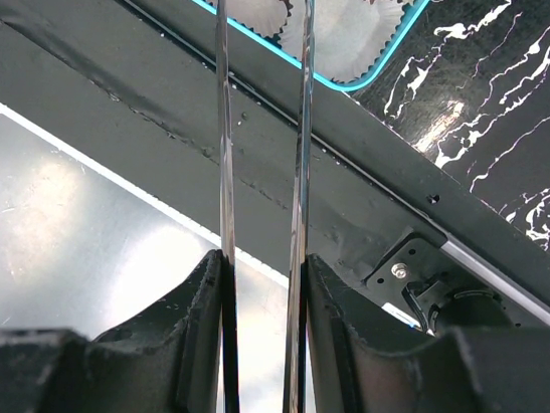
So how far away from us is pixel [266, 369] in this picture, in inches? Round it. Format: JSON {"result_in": 17}
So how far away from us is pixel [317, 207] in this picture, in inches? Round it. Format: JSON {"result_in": 13}
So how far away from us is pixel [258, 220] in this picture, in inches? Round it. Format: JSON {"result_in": 14}
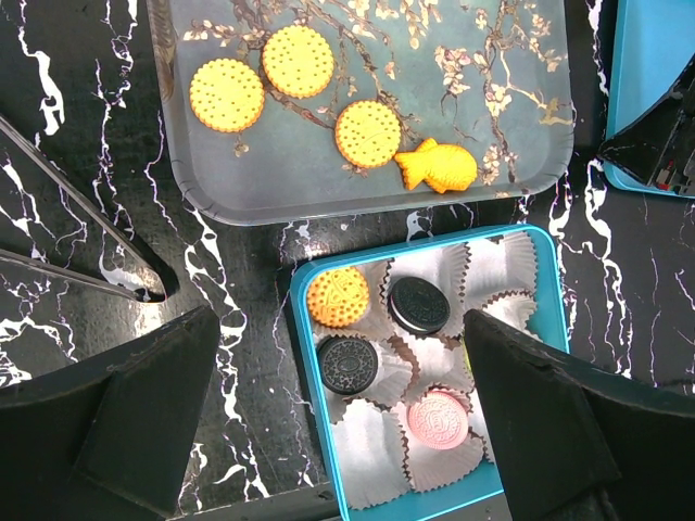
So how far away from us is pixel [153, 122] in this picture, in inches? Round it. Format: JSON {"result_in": 11}
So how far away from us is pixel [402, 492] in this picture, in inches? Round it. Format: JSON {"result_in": 12}
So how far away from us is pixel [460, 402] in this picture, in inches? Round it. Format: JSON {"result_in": 13}
